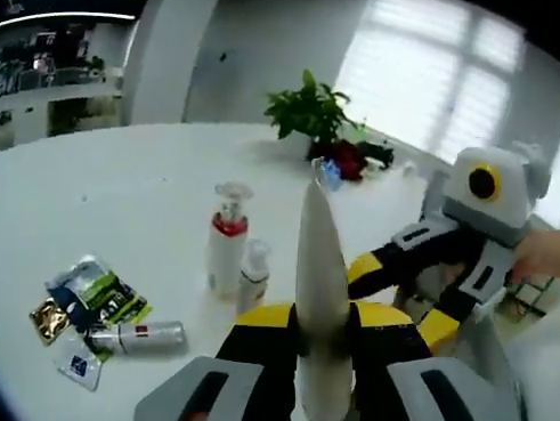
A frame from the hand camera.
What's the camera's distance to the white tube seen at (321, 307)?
Close to 8.9 cm.
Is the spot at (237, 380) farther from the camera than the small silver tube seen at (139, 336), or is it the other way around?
The small silver tube seen at (139, 336) is farther.
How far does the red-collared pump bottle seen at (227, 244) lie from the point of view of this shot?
Looks like 28.1 cm.
